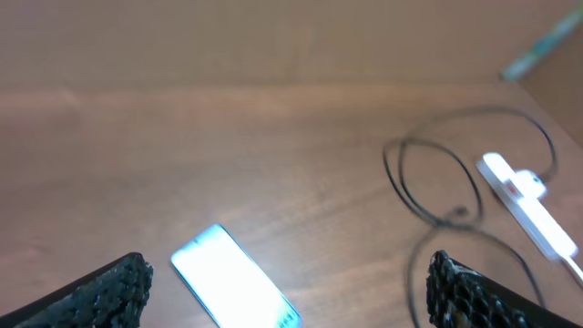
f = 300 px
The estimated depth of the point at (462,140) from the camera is 64.6 centimetres.
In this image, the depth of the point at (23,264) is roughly 31.5 centimetres.
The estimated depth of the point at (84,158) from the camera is 39.9 centimetres.
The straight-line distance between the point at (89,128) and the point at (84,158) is 5.1 centimetres.
